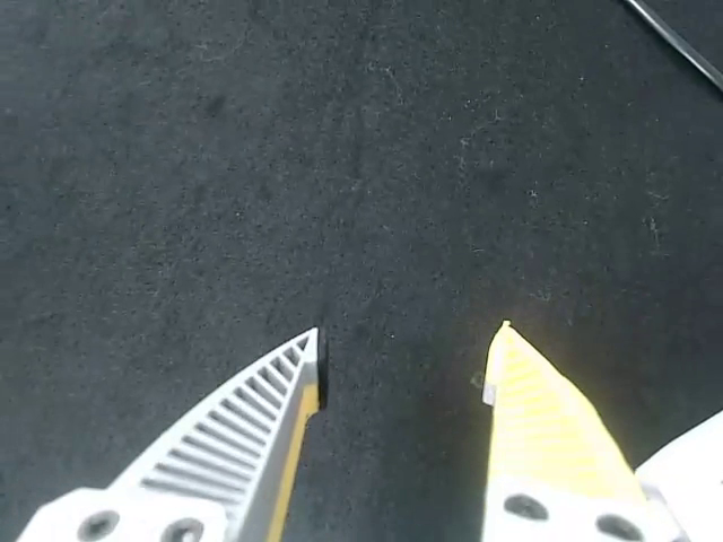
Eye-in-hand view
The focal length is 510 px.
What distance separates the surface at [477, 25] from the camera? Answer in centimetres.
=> It's roughly 22 cm from the lens.
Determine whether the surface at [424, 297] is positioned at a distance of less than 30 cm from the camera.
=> Yes.
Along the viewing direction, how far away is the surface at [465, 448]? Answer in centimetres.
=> Roughly 17 cm from the viewpoint.
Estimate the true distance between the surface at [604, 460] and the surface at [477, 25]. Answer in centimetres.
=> The distance is about 19 cm.
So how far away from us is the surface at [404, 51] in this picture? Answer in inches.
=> It's about 9 in away.
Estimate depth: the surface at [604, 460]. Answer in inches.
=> Roughly 3 in.
